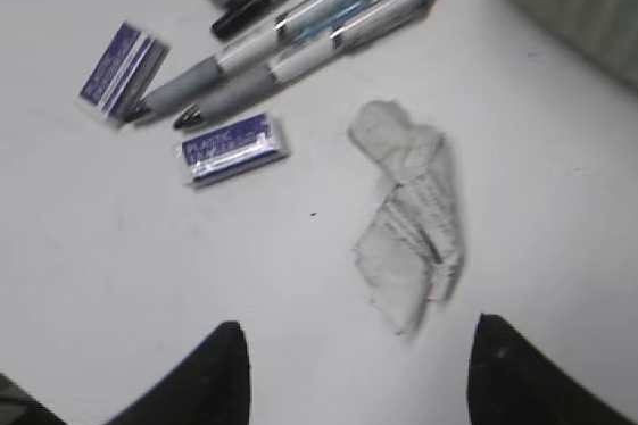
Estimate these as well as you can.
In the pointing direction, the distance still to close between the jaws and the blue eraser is 14.9 cm.
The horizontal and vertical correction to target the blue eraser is 5.6 cm to the left and 0.9 cm up.
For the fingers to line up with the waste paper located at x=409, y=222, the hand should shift 2.3 cm to the right.
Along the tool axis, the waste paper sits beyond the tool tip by 12.0 cm.
